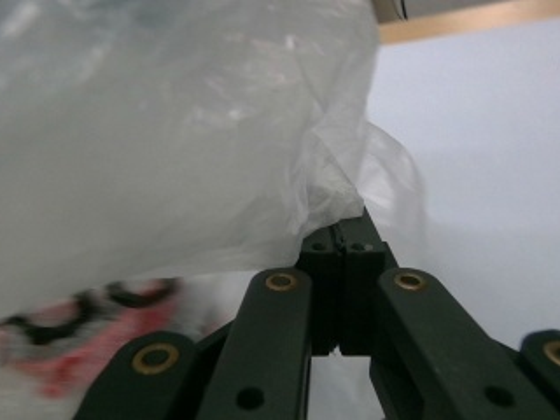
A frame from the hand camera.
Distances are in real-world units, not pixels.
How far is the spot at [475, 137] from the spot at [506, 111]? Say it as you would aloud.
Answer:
Thirty-two millimetres.
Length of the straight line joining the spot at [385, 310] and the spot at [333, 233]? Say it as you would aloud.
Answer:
Twenty-seven millimetres.
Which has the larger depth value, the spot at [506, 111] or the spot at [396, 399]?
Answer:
The spot at [506, 111].
